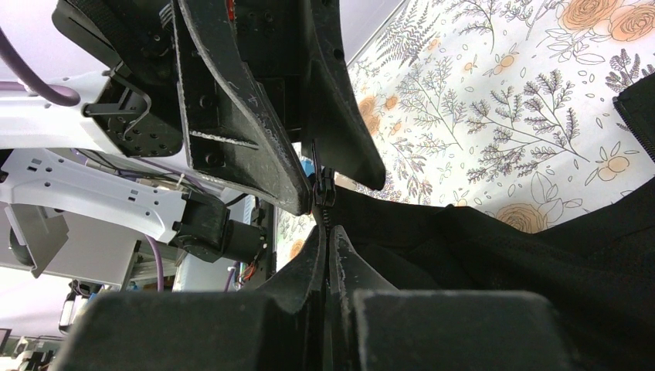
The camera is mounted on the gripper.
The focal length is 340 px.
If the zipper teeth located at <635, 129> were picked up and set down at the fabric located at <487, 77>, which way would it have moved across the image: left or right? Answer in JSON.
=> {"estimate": "left"}
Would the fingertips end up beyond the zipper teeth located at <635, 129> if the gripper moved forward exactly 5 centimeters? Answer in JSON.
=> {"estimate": false}
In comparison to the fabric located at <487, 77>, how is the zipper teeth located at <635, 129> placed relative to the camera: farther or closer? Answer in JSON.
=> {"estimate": "closer"}
